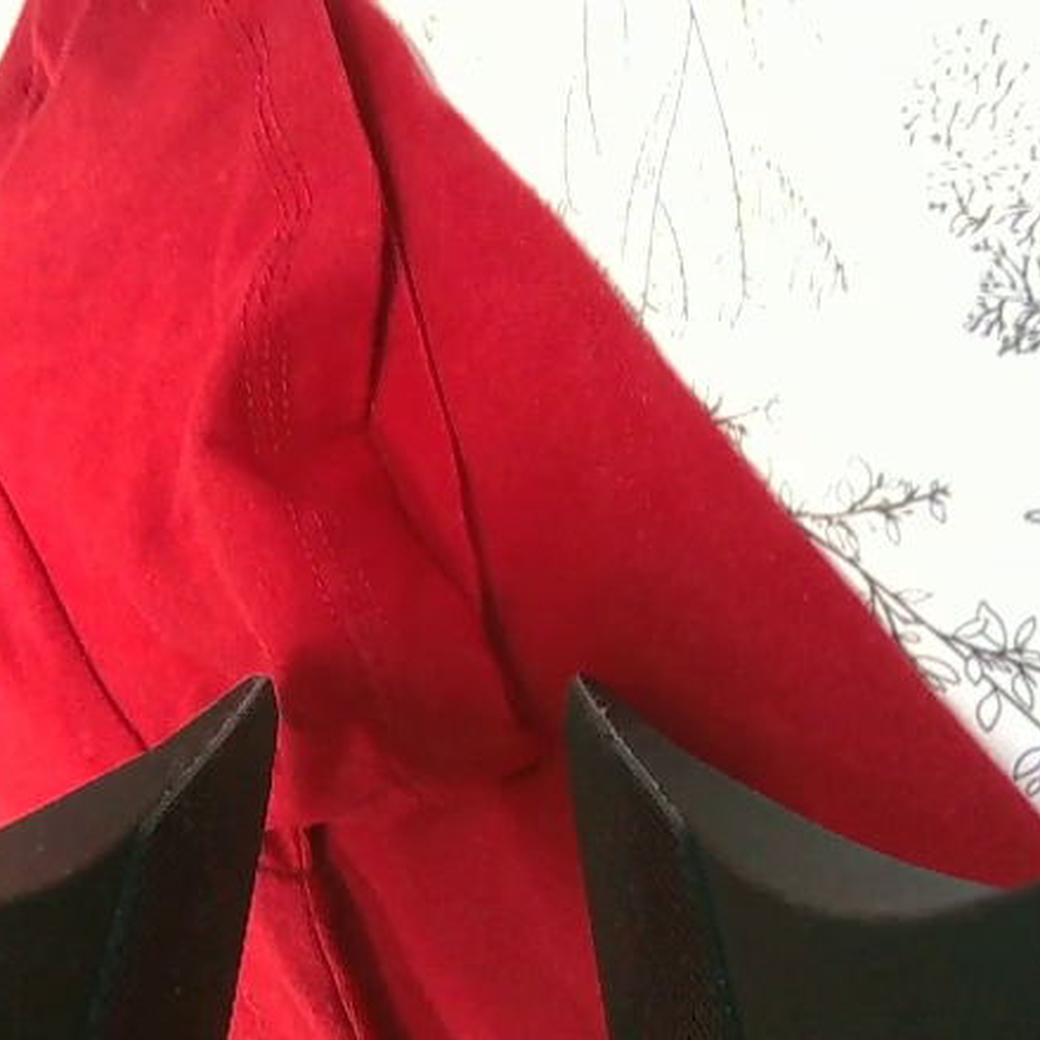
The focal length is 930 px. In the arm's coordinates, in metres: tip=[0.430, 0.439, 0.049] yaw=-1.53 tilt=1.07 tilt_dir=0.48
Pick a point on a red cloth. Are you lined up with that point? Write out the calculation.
Red cloth: at (232, 379)
Where the gripper would land if lowered vertically: (453, 693)
Offset right in the picture ≈ -0.032 m
Offset up in the picture ≈ 0.054 m
Picture right, in the arm's axes = (cos(yaw), sin(yaw)) = (cos(-1.53), sin(-1.53)) = (0.041, -0.999)
Picture up, in the arm's axes = (-sin(yaw), cos(yaw)) = (0.999, 0.041)
Move = offset right * picture right + offset up * picture up = -0.032 * (0.041, -0.999) + 0.054 * (0.999, 0.041) = (0.053, 0.034) m
Target = tip + move = (0.430, 0.439) + (0.053, 0.034) = (0.483, 0.473) m
Distance to move = sqrt(0.053^2 + 0.034^2) = 0.063 m
Lined up (within 0.02 m)? 0.063 >= 0.02, so no
